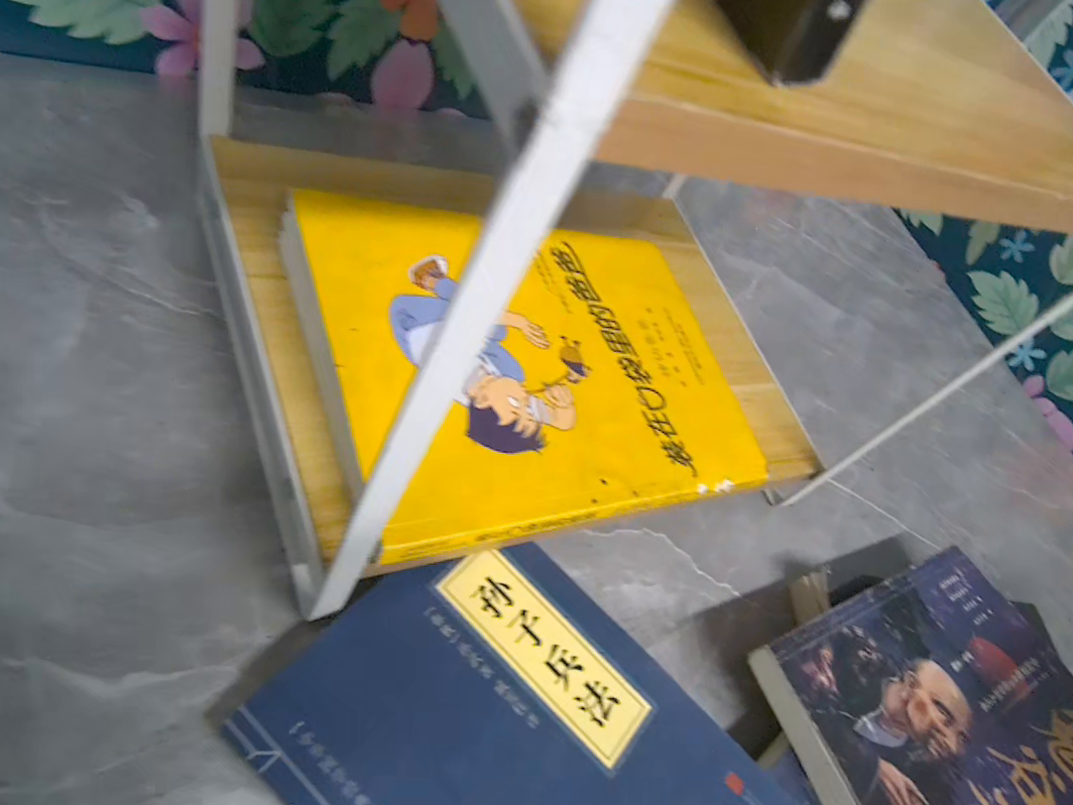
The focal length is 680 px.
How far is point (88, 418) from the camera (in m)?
0.255
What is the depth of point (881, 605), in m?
0.363
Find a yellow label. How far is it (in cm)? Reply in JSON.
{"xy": [545, 657], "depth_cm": 26.6}
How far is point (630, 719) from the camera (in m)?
0.264
